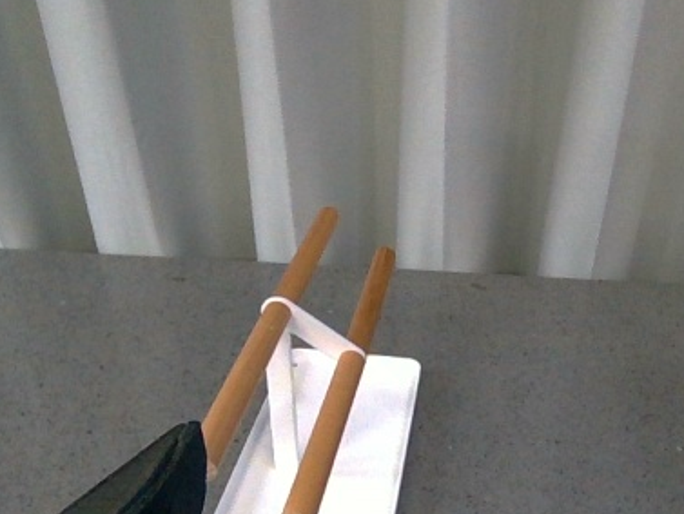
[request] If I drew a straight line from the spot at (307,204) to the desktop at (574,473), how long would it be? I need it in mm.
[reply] 348 mm.
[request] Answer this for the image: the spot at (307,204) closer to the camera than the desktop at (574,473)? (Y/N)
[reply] N.
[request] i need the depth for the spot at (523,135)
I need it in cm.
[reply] 64.8 cm.
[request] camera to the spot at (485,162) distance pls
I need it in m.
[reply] 0.646 m.
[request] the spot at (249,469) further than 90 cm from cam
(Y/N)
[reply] N.
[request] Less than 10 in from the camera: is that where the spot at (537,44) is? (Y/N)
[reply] N.
